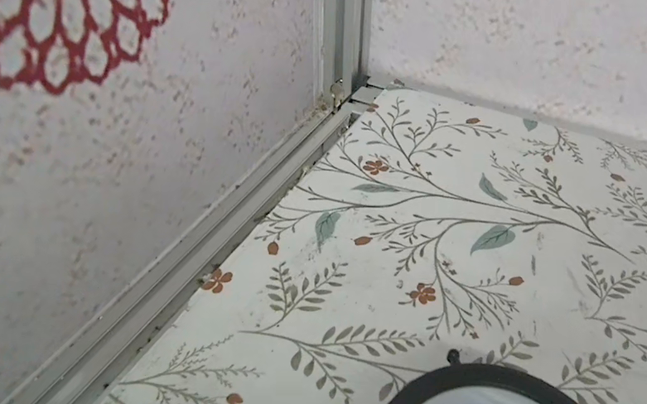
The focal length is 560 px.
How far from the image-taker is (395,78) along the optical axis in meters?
0.502

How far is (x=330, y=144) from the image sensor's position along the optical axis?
1.287ft

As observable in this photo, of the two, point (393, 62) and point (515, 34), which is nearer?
point (515, 34)

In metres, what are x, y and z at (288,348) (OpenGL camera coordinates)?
(-0.017, -0.064, -0.257)

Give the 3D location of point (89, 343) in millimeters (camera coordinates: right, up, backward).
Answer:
(-126, -72, -301)

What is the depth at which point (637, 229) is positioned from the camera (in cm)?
31.7

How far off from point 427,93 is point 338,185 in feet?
0.445

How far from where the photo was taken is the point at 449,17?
45.5 cm

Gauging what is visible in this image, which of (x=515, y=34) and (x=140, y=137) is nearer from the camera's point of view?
(x=140, y=137)

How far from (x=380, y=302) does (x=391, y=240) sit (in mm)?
44

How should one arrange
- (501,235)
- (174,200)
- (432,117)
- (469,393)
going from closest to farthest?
(469,393), (501,235), (174,200), (432,117)

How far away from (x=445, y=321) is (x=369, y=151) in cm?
14.6

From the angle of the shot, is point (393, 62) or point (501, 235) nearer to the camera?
point (501, 235)

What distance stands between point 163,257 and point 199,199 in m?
0.051

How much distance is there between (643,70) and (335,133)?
0.228 m

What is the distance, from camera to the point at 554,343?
257 mm

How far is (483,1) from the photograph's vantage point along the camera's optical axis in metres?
0.435

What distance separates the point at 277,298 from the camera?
0.916ft

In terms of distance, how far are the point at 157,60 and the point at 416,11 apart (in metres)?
0.236

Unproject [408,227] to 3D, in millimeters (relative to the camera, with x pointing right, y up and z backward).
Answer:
(49, -14, -320)

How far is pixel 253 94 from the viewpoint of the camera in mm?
408

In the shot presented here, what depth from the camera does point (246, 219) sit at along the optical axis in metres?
0.328

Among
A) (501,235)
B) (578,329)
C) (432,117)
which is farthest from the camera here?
(432,117)
